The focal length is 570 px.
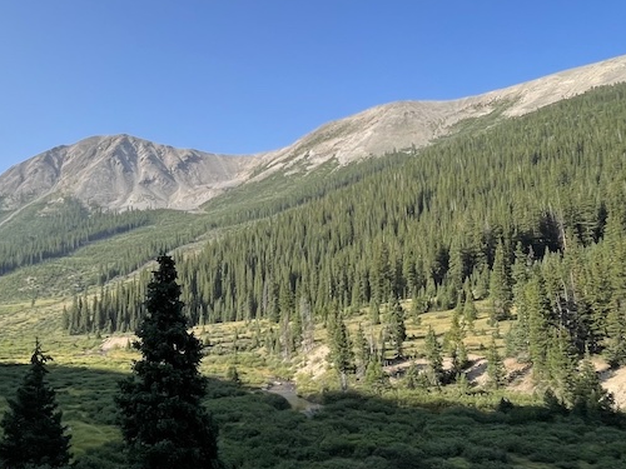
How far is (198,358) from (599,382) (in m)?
63.0

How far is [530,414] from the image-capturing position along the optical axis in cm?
6178

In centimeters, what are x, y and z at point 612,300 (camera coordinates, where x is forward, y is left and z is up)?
(8841, -3525, -866)

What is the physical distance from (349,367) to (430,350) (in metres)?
9.84

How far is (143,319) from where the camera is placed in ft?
60.7

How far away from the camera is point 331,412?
60.4 meters

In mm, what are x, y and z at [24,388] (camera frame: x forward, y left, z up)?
(24440, 13781, -7458)

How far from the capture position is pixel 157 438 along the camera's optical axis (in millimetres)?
17665

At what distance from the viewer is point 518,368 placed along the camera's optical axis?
79.6 metres

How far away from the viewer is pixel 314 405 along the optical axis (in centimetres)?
6546

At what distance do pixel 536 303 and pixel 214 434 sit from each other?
241 ft

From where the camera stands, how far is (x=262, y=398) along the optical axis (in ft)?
214

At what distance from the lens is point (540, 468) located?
148 ft

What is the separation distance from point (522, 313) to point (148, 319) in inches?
3092

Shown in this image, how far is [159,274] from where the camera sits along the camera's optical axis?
65.6 ft

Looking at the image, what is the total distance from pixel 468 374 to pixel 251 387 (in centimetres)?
2655

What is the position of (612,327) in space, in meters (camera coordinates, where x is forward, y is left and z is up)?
(86.35, -34.41, -11.76)

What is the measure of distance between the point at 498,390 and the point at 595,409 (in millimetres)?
12113
